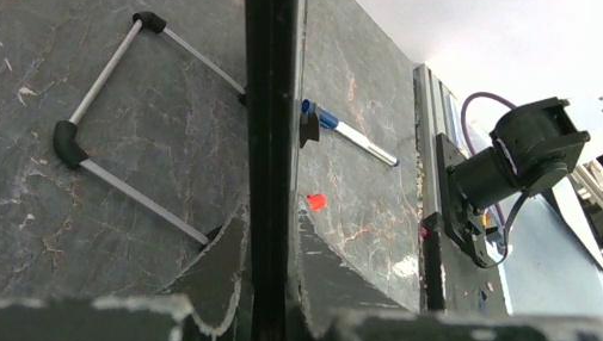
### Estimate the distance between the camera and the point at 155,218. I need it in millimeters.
281mm, roughly.

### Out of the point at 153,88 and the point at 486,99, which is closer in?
The point at 153,88, by the look of it.

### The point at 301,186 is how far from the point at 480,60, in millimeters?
Close to 569mm.

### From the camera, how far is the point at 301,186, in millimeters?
The depth is 404mm.

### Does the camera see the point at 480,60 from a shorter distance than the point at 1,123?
No

